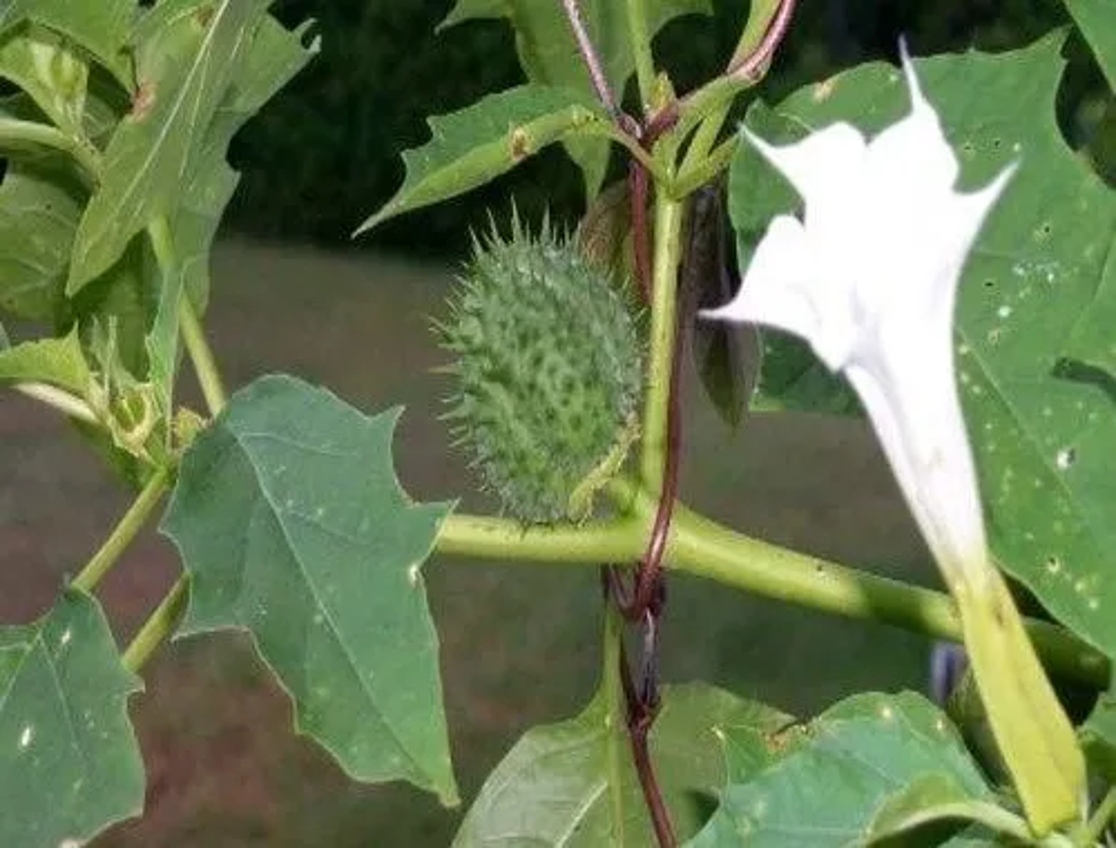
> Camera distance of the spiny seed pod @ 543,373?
457 mm
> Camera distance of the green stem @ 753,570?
418 mm
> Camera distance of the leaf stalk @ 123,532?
433 mm
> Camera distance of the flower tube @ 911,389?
322 mm
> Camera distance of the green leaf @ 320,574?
399 mm
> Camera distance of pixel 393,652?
393 mm
